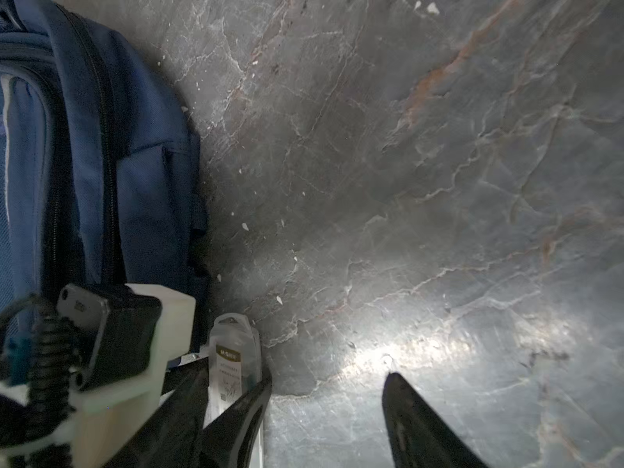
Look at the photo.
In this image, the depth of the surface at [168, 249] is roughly 176 mm.
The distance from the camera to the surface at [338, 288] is 168 mm.
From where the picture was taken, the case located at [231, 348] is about 200 mm away.
